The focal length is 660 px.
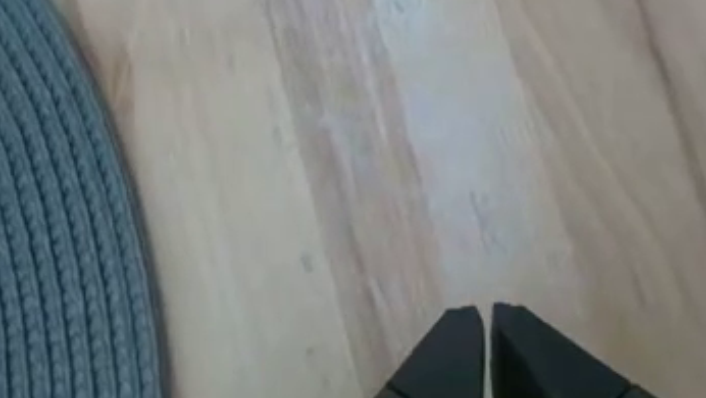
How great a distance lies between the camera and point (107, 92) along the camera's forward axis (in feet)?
0.522

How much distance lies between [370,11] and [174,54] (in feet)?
0.152

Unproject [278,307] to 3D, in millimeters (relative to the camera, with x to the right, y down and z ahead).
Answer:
(-15, 23, 140)

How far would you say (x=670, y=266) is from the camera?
0.384 feet

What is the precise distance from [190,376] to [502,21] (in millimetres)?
99

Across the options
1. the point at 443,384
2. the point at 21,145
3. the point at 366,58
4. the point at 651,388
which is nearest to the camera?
the point at 443,384

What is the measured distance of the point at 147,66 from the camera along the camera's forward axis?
156 millimetres

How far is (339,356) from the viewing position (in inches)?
5.28

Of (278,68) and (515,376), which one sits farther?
(278,68)

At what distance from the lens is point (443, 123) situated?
5.26 inches

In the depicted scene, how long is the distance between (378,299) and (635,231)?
5.2cm

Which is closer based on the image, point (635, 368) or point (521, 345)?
point (521, 345)

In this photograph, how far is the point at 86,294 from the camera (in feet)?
0.511

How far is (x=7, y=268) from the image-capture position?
0.162 m

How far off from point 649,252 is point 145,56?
11.7cm

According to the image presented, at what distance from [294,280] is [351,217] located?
1.8 centimetres

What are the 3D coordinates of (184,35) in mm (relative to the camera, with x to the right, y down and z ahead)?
(-38, -37, 154)

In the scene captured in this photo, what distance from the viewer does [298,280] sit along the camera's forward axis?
14.0 cm

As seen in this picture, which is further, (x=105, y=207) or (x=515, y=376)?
(x=105, y=207)

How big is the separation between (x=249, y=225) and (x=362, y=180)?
0.027m

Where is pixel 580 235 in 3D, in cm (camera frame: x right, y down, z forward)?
(4.4, 0.7, 12.3)

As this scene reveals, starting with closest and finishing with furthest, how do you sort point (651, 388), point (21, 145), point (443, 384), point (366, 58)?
point (443, 384) < point (651, 388) < point (366, 58) < point (21, 145)

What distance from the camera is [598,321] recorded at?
0.392 feet
